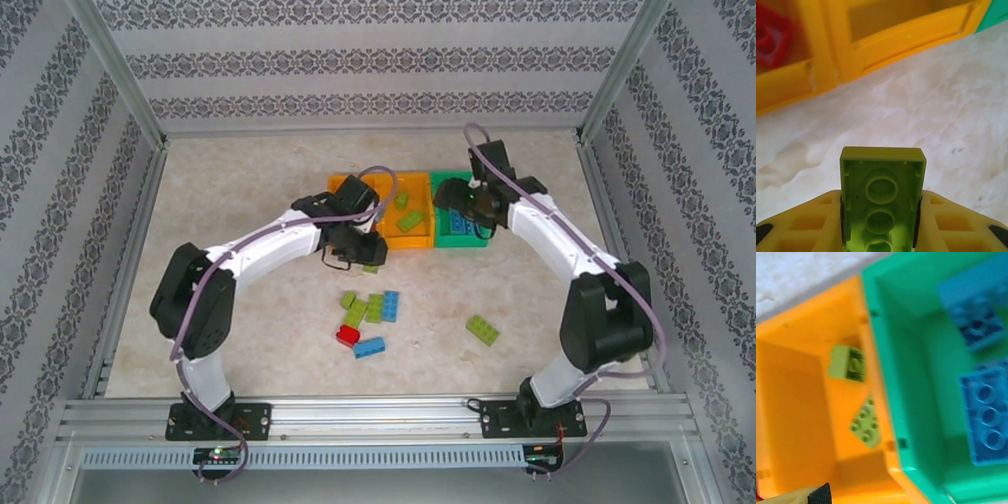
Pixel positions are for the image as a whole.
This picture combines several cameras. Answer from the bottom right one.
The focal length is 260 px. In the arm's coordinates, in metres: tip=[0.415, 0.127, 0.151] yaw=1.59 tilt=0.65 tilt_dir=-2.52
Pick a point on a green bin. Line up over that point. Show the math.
Green bin: pixel (905, 431)
Spot straight below the gripper: (972, 461)
Gap right in the picture ≈ -0.035 m
Gap up in the picture ≈ 0.022 m
Picture right, in the arm's axes = (cos(yaw), sin(yaw)) = (cos(1.59), sin(1.59)) = (-0.019, 1.000)
Picture up, in the arm's axes = (-sin(yaw), cos(yaw)) = (-1.000, -0.019)
Move = gap right × picture right + gap up × picture up = -0.035 × (-0.019, 1.000) + 0.022 × (-1.000, -0.019) = (-0.021, -0.035) m
Goal = tip + move = (0.415, 0.127) + (-0.021, -0.035) = (0.394, 0.092) m
Distance to move = √((-0.021)² + (-0.035)²) = 0.041 m
Lined up before the move (within 0.02 m)? 0.041 ≥ 0.02, so no
